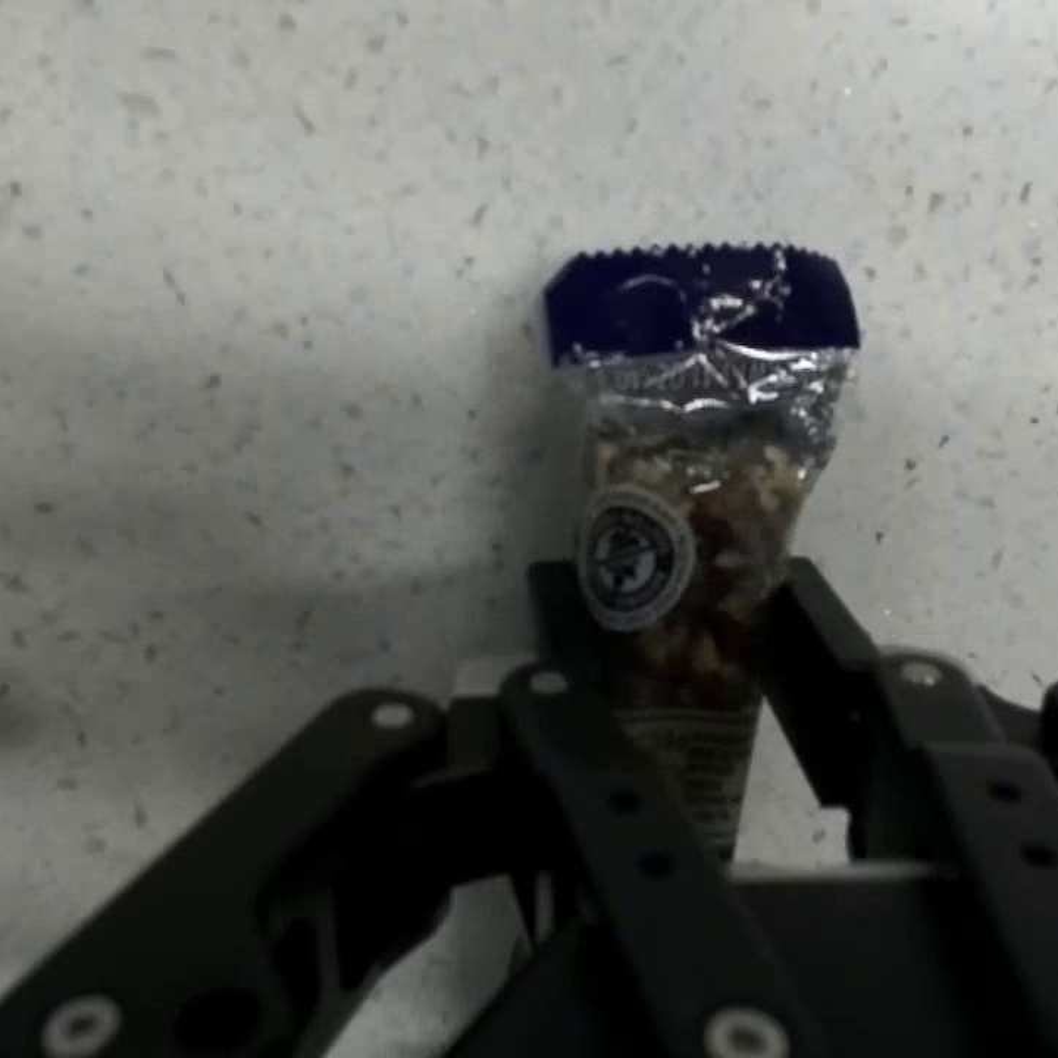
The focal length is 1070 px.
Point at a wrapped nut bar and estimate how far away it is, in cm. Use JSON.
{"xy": [703, 575], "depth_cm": 14.3}
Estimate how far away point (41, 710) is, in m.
0.175
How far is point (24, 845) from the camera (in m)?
0.182
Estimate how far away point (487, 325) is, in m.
0.160
